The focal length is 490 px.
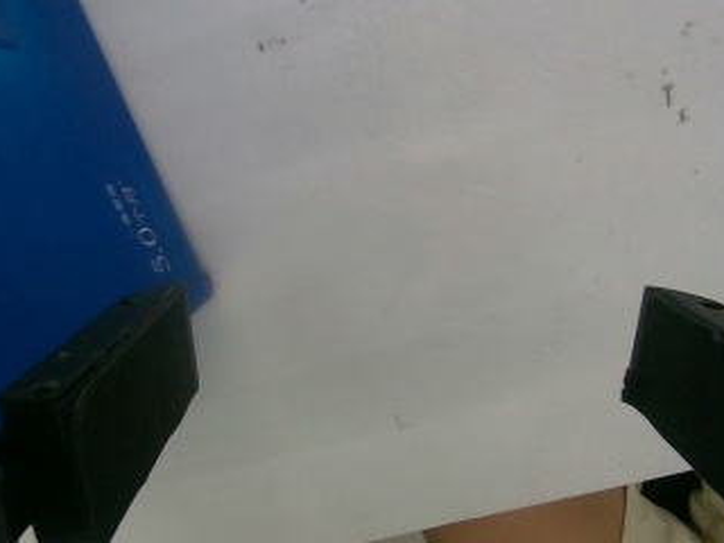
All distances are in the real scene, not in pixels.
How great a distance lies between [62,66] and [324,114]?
86mm

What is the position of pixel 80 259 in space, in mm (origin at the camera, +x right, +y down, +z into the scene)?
(-77, -3, 134)

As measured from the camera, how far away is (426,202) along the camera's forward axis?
19.1 centimetres

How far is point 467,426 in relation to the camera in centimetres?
22.0

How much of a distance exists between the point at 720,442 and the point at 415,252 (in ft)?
0.433

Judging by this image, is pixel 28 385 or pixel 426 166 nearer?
pixel 28 385

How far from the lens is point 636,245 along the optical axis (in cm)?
19.2

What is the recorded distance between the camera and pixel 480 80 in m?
0.177

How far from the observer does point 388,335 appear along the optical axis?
20.9 cm

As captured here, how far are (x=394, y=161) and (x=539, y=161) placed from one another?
54mm

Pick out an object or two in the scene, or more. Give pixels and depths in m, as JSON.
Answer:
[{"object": "white sheet", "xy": [446, 227], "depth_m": 0.194}]

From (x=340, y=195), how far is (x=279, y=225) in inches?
1.08

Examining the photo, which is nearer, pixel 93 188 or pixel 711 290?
pixel 93 188

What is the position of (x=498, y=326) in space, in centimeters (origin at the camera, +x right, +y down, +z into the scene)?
(5.7, 2.3, 20.5)

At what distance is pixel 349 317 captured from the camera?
207mm

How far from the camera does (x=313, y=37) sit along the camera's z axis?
0.175m

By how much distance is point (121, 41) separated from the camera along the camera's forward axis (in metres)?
0.179
